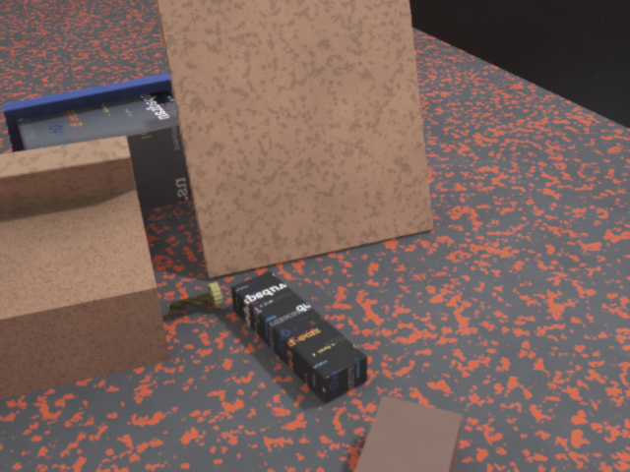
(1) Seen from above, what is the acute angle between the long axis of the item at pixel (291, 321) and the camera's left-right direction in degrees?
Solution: 55
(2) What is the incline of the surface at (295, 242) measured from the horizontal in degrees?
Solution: 70
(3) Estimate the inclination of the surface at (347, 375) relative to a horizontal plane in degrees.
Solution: 90
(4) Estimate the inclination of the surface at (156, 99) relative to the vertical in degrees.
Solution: 90
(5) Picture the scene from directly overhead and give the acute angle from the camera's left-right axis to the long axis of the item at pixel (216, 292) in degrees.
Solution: 23
